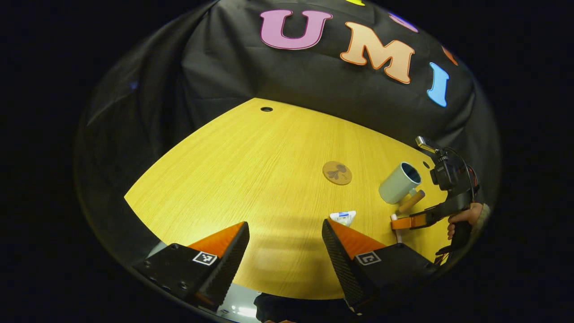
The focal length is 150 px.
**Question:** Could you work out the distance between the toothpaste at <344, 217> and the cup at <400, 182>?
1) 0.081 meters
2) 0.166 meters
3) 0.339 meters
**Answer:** 2)

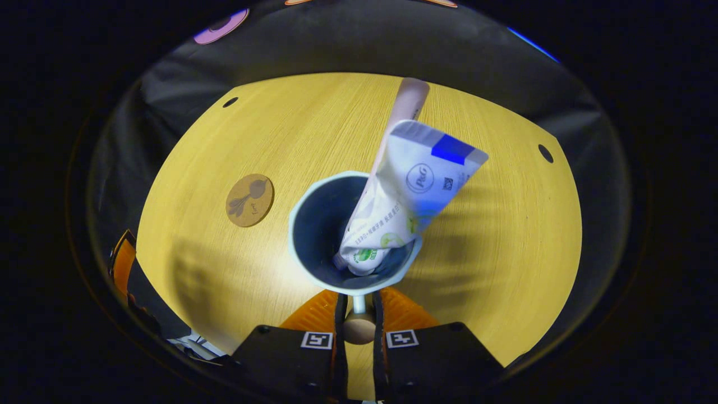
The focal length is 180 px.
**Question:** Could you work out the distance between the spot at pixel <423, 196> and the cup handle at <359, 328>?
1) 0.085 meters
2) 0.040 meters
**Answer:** 1)

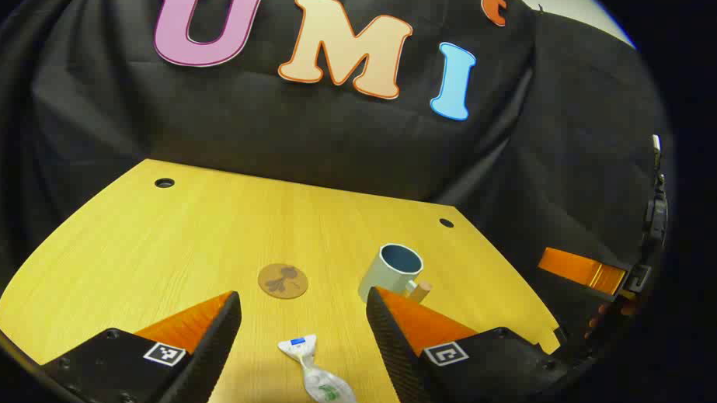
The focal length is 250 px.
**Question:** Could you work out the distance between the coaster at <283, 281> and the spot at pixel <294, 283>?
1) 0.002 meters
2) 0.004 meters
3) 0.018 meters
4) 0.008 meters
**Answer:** 3)

